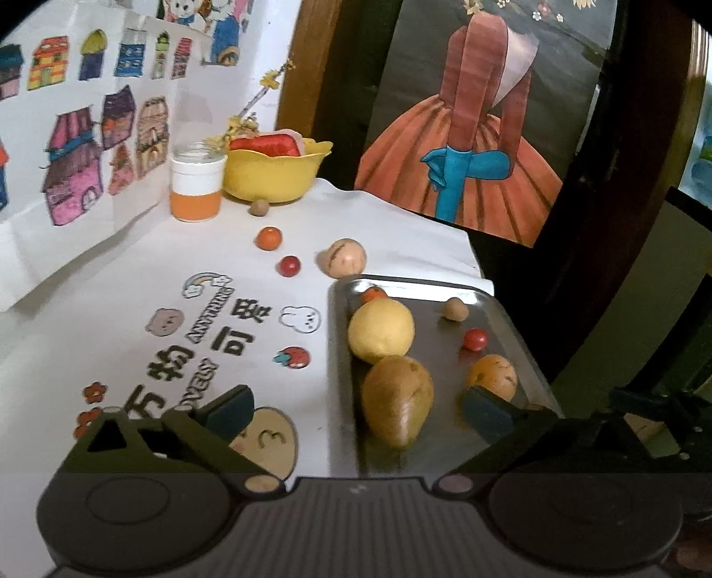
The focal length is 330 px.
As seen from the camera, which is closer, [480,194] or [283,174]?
[283,174]

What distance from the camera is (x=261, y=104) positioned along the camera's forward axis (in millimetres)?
565

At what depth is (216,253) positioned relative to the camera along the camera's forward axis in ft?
1.233

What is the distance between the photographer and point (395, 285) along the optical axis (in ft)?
1.258

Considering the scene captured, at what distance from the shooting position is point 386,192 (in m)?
0.883

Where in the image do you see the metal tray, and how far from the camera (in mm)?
(498,306), 383 mm

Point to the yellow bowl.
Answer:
(271, 177)

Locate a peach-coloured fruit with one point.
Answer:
[341, 257]

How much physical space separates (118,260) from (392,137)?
0.718m

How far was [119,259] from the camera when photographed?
12.46 inches

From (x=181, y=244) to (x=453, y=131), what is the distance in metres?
0.726

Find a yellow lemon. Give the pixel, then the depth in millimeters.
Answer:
(381, 329), 265 millimeters

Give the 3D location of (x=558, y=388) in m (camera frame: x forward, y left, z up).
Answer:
(0.848, -0.604, -0.241)

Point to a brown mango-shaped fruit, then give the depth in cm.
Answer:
[395,400], 21.0 cm

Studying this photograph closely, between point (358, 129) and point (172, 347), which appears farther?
point (358, 129)

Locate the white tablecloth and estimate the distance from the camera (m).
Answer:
(111,284), 0.282 m

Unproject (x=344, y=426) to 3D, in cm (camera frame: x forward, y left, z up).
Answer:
(22.4, 1.0, -8.4)

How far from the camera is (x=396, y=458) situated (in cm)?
22.0

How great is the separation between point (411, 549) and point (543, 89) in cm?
100.8

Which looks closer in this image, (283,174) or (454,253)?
(283,174)

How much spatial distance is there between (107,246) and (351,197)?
45.5 centimetres

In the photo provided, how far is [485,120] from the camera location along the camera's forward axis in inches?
28.72

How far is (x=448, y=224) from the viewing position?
3.031 feet
